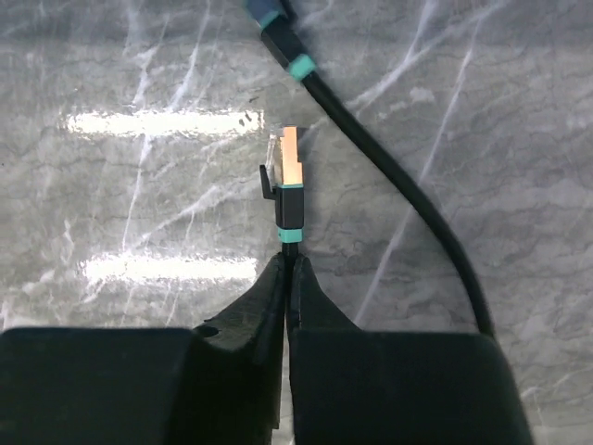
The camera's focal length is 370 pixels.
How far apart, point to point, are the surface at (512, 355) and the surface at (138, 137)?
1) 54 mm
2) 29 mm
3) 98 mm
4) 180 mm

4) 180 mm

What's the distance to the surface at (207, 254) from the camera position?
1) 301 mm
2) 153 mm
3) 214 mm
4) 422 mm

2) 153 mm

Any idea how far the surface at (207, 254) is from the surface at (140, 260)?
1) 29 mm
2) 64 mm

1) 29 mm

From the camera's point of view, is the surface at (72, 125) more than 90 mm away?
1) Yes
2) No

1) Yes

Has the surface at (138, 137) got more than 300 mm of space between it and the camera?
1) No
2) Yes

1) No

